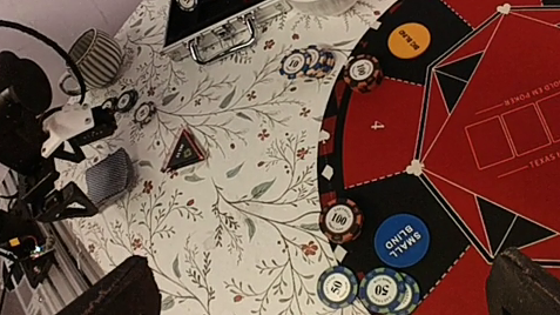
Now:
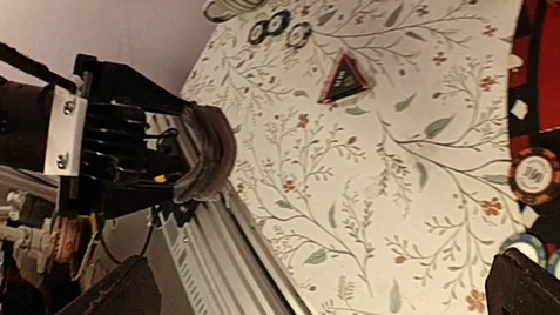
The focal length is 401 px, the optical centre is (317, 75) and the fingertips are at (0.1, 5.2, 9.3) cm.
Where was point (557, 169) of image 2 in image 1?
[357, 213]
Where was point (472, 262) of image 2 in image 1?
[298, 294]
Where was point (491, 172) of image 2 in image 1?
[306, 221]
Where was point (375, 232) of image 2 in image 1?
[214, 277]
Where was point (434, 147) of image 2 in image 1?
[260, 205]
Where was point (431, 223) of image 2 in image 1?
[261, 266]
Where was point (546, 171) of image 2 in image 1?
[349, 215]
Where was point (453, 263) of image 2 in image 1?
[282, 296]
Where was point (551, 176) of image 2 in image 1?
[352, 219]
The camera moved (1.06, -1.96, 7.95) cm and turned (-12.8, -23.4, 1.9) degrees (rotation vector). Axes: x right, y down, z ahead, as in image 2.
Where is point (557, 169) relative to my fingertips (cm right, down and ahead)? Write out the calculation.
In image 1: (357, 213)
Lens distortion: too large to triangulate
Estimated depth ~ 23.3 cm
Right of the camera ~ 16.2 cm
Down from the camera ~ 6.4 cm
From the fingertips = (right, down, depth) - fingertips = (16.2, 6.4, 23.3) - (0.1, 5.2, 9.3) = (16.1, 1.2, 14.0) cm
Between the fingers? no
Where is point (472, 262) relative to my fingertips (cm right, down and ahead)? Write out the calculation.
In image 1: (298, 294)
Lens distortion: large, but it has little effect on this depth
Corrected for the turn = (298, 294) rotated by (12.8, 23.4, -1.9) degrees = (469, 196)
Parallax in y = 196 - 262 = -66 px
Pixels from centre = 196 - 75 = 121 px
Depth = (focal length * move down - pixels from centre * move ahead) / parallax = (401 * (-1.96) - 121 * 7.95) / (-66) = (-785.96 - 961.95) / (-66) = -1747.91 / (-66) = 26.5 cm
Right of the camera ~ 11.7 cm
Down from the camera ~ 14.1 cm
From the fingertips = (right, down, depth) - fingertips = (11.7, 14.1, 26.5) - (0.1, 5.2, 9.3) = (11.6, 8.9, 17.2) cm
Between the fingers? no
